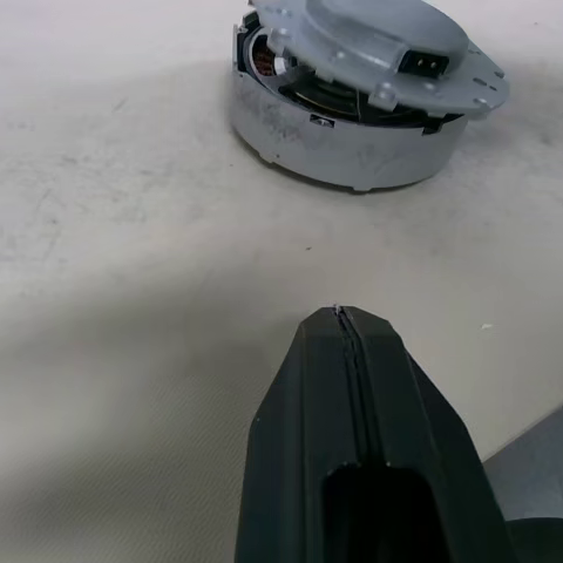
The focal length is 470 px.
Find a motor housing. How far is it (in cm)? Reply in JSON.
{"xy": [346, 148], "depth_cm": 14.8}
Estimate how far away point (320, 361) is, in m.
0.070
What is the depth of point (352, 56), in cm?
14.1
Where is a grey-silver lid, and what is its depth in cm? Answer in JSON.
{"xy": [375, 48], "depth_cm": 14.0}
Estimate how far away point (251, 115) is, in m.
0.155
